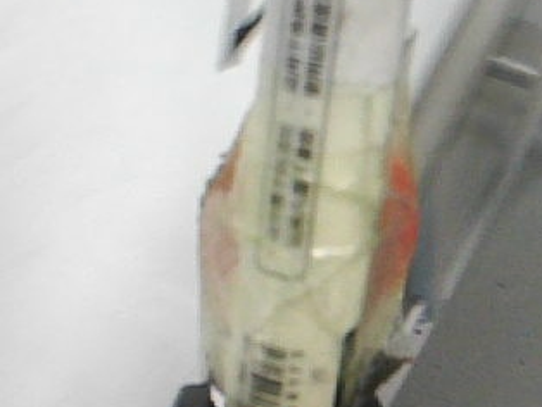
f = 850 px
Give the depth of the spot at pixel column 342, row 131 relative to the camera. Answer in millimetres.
83
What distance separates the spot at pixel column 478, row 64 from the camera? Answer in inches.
11.3
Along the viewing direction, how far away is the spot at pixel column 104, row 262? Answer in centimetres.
21.5
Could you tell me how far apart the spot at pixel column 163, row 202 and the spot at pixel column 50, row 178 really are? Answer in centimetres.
3.1
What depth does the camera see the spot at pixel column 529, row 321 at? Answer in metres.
1.085
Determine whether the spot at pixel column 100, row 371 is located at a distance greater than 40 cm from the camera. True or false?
False.
